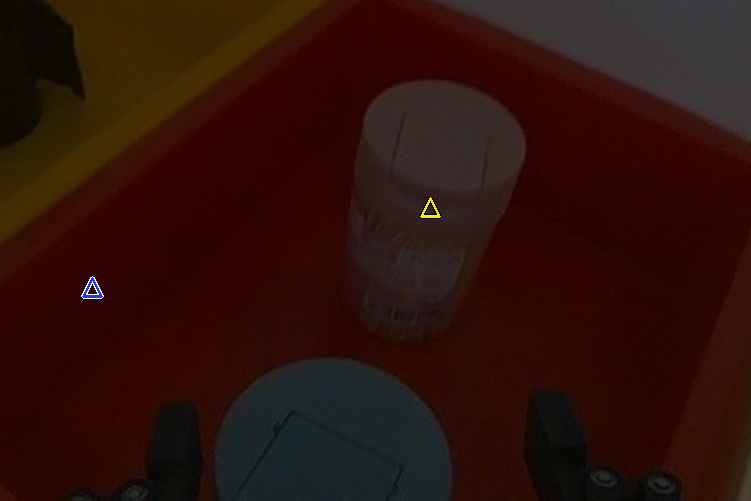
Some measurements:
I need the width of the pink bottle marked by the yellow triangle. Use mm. 45 mm
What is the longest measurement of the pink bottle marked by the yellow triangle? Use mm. 89 mm
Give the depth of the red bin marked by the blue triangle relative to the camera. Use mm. 235 mm
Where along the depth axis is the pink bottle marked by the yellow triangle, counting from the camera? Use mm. 224 mm
